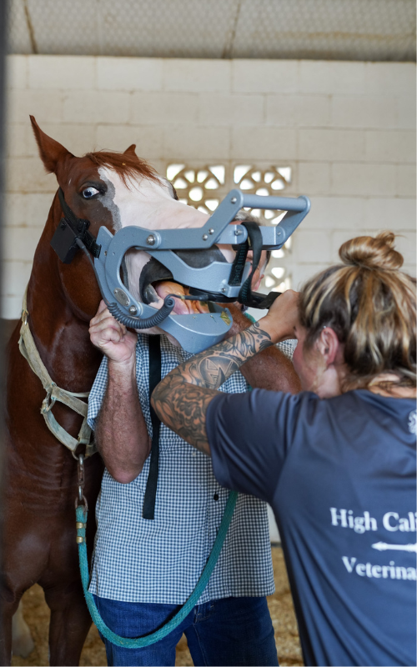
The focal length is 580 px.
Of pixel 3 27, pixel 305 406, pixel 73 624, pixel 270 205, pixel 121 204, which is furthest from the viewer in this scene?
pixel 73 624

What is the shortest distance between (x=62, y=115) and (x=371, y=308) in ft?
11.0

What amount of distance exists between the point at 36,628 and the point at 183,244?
2262mm

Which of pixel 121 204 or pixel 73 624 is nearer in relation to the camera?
pixel 121 204

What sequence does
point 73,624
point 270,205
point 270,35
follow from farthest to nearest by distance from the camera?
point 270,35
point 73,624
point 270,205

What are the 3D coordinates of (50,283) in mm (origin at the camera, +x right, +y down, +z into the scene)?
(-396, -127, 1444)

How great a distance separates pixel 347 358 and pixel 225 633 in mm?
731

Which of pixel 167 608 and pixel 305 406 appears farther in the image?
pixel 167 608

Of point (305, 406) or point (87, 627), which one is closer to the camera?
point (305, 406)

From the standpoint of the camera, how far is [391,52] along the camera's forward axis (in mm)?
3756

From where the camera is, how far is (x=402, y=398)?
32.2 inches

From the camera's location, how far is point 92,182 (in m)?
1.33

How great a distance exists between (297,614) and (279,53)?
3670mm

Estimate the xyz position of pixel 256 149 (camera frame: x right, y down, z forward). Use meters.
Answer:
(0.31, -1.20, 3.76)

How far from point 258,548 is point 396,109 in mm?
3370

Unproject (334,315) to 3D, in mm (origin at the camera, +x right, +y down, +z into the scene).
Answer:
(192, -27, 873)

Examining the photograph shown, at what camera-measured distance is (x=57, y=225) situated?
4.55ft

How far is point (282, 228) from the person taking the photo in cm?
112

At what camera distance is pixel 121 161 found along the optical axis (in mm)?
1389

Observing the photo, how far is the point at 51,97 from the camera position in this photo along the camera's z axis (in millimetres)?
3658

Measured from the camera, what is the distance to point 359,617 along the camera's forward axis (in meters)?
0.76

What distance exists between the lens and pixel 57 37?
354 centimetres

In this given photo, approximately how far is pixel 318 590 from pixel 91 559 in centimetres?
91
